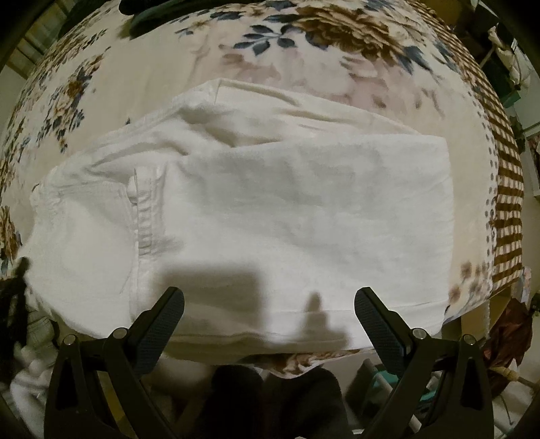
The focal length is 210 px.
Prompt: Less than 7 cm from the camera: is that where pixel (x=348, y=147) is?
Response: nope

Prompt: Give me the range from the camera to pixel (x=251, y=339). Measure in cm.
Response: 19.5 cm

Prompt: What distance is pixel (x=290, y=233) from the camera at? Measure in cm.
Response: 19.4 cm

